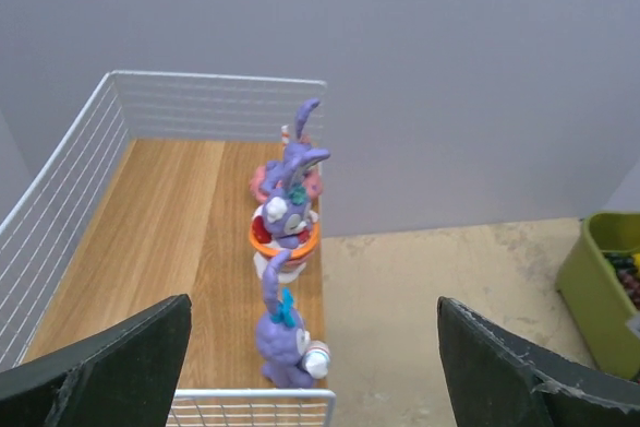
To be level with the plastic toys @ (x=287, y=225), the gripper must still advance 0.105 m.
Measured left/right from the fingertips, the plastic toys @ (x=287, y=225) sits 0.022 m left.
